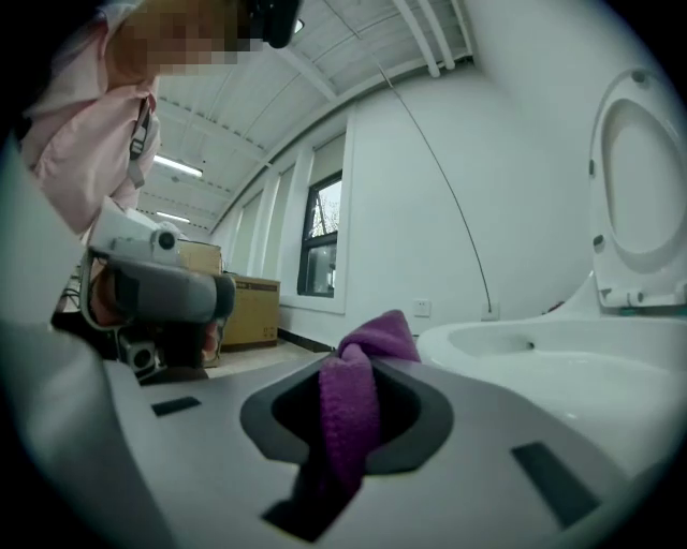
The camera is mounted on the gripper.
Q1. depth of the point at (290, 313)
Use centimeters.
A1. It's roughly 147.7 cm from the lens.

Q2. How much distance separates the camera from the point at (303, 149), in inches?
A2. 77.8 in.

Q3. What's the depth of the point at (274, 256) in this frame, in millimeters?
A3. 2177 mm.

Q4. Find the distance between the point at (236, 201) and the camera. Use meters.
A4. It's roughly 3.496 m from the lens.

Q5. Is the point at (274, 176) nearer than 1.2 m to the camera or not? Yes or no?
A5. No

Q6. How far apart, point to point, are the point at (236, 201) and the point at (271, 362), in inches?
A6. approx 168.6 in

